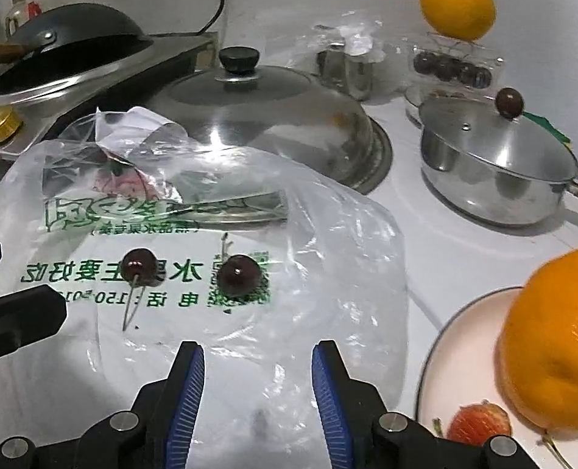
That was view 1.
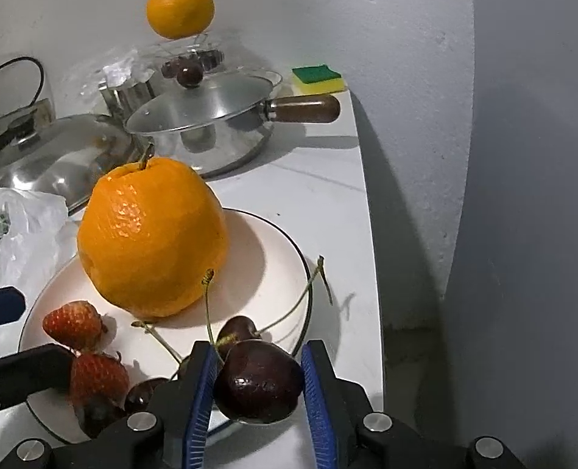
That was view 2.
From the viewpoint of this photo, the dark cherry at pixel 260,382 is 10.4 centimeters away.
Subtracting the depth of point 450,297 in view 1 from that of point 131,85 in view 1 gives 16.4 centimeters.
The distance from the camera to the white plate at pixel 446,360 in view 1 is 17.8 centimeters.
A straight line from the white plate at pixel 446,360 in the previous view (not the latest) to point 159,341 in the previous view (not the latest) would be 16.4 centimeters long.
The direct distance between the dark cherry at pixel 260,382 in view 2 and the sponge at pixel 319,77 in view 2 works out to 52.0 centimeters.
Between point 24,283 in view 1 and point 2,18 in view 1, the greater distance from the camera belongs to point 2,18 in view 1.
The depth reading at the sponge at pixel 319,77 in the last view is 53.6 centimeters.
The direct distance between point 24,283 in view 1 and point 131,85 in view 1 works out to 27.9 centimeters.
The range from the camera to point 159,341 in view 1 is 20.8 centimeters.
